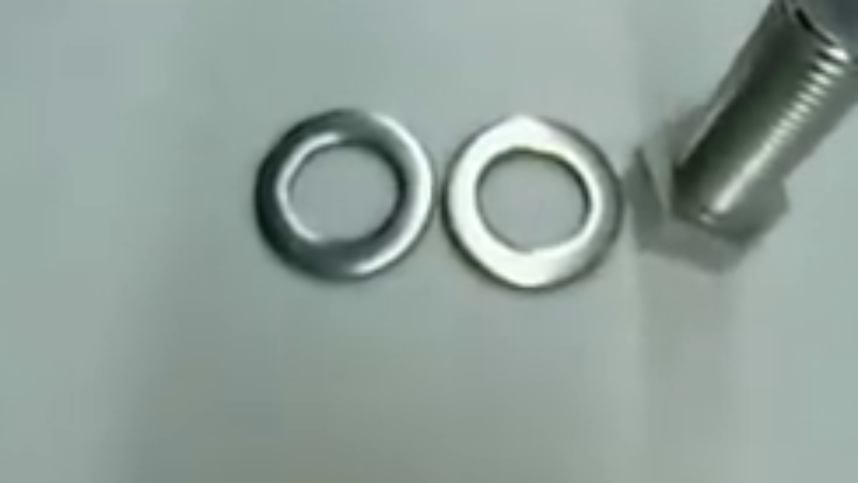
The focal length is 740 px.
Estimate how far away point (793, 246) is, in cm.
14.1
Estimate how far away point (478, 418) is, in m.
0.132
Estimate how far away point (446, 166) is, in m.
0.147
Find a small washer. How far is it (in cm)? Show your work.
Pixel: (520, 267)
Edge pixels: (469, 140), (593, 263)
Size in the image = sqrt((593 - 469)**2 + (263 - 140)**2) = 175 px
Actual size ~ 3.5 cm
Distance from the camera = focal length * actual size / size in the image = 740 * 3.5 / 175 = 14.8 cm
